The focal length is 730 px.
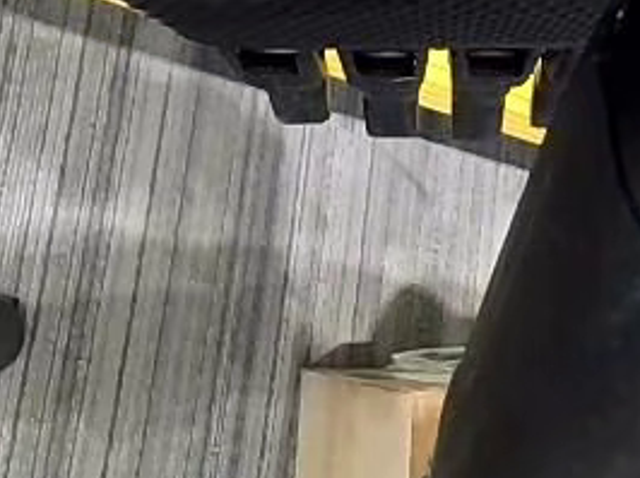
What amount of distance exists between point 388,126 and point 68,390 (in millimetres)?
490

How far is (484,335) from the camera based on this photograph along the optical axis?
0.092 metres

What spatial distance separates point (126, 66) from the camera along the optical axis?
584 mm

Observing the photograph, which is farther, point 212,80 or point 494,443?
point 212,80

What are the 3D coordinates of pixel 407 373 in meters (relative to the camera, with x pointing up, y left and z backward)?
(-0.108, -0.072, -0.595)

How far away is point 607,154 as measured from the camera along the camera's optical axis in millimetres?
69

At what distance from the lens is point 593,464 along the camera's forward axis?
8.1 cm

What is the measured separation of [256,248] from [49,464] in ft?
0.681

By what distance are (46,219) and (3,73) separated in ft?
0.357

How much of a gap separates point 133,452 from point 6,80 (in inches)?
11.31

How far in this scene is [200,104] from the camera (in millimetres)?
600

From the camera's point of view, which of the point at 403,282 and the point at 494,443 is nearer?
the point at 494,443

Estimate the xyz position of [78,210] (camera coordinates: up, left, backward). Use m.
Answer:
(0.023, 0.174, -0.580)

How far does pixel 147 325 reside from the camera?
594 millimetres

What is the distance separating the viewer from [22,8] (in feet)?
1.854

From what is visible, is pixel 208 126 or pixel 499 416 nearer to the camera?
pixel 499 416

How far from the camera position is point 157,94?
59.1 cm

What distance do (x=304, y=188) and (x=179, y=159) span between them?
10.1 centimetres

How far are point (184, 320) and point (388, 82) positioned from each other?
0.495m

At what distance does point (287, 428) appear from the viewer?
62.0 centimetres

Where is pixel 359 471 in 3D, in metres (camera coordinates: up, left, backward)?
(-0.176, -0.033, -0.574)
